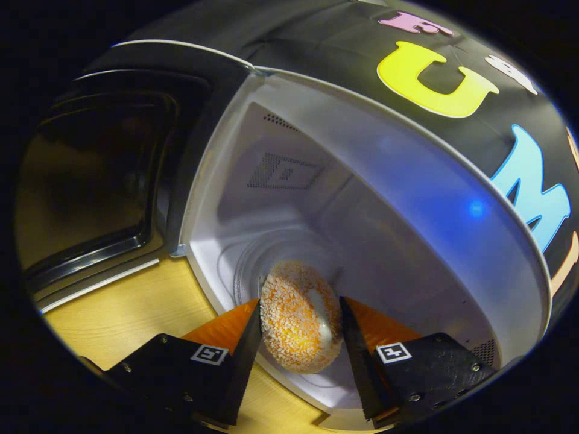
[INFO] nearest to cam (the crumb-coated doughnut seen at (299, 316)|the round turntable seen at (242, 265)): crumb-coated doughnut
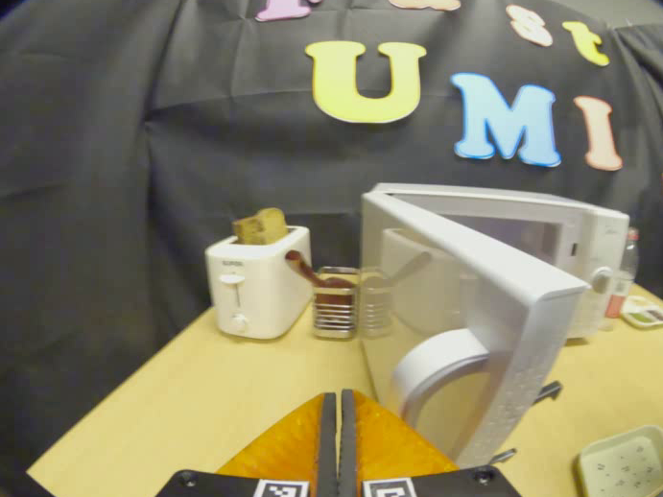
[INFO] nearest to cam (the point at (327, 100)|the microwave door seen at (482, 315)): microwave door seen at (482, 315)
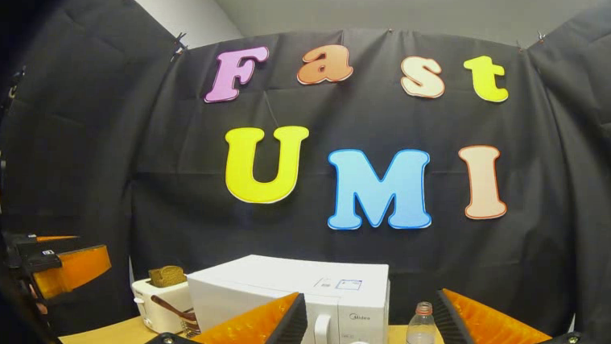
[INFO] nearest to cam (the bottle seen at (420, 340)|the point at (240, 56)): bottle seen at (420, 340)
